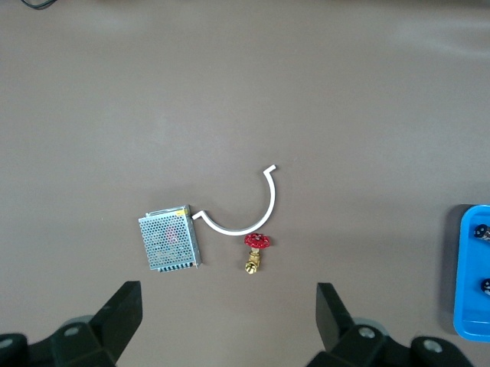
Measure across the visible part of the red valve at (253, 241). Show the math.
True size ≈ 4.9 cm
Edges: (244, 241), (269, 241)
Size in pixels = 269 − 244 = 25 px
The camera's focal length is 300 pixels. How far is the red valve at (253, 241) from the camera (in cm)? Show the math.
Depth = focal length × true size ÷ size in pixels = 300 × 4.9 ÷ 25 = 58.8 cm
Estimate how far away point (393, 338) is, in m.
0.611
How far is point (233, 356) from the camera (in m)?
0.644
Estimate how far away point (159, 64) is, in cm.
61.7
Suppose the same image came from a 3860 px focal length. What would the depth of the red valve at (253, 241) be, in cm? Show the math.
Depth = focal length × true size ÷ size in pixels = 3860 × 4.9 ÷ 25 = 756.6 cm
